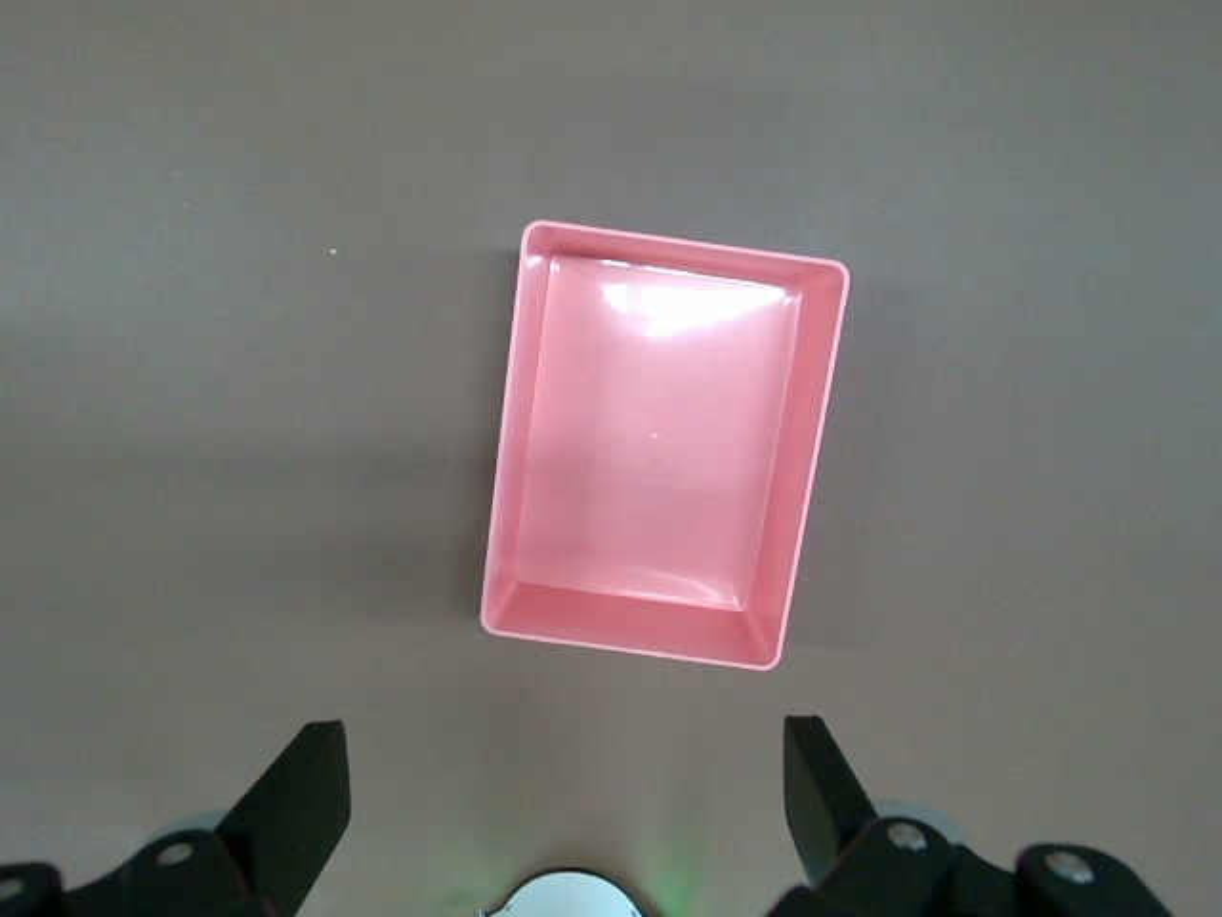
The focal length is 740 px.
Q1. Determine whether the pink bin is narrower than 38 cm. Write 1 for yes and 0 for no.
A1. 1

Q2. i need the depth for the pink bin
A2. It's 65.0 cm away.

